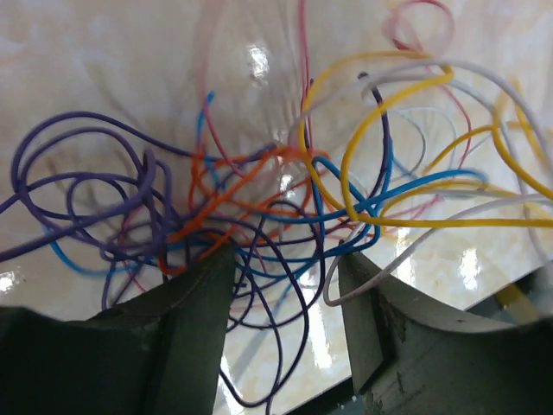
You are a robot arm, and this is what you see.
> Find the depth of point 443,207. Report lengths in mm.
Close to 202 mm.
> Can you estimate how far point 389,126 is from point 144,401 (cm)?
Approximately 15.1 cm.
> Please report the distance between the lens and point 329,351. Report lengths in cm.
Its depth is about 20.3 cm.
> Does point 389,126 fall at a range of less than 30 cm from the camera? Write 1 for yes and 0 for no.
1
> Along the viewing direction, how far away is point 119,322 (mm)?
Somewhere near 65 mm.
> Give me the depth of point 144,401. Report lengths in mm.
It's about 66 mm away.
